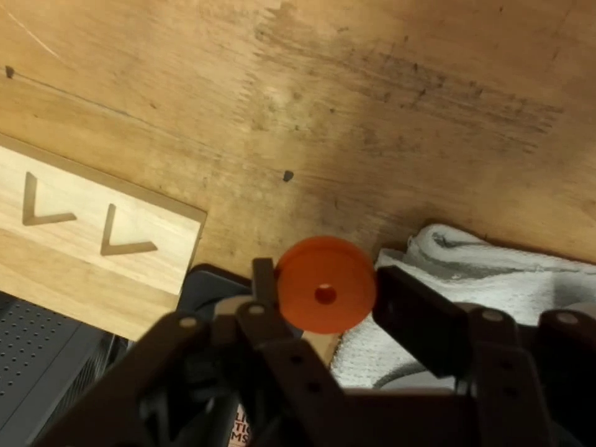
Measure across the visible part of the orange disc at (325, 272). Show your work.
Physical span ~ 3.5 cm
Edges: (325, 236), (325, 334)
Apparent span = 334 - 236 = 98 px
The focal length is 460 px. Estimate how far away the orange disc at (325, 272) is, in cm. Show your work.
Distance = focal length * physical span / apparent span = 460 * 3.5 / 98 = 16.4 cm
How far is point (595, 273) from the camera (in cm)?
21.9
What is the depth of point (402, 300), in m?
0.15
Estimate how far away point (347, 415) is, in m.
0.08
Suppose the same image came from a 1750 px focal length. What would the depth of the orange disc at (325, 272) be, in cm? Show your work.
Distance = focal length * physical span / apparent span = 1750 * 3.5 / 98 = 62.5 cm
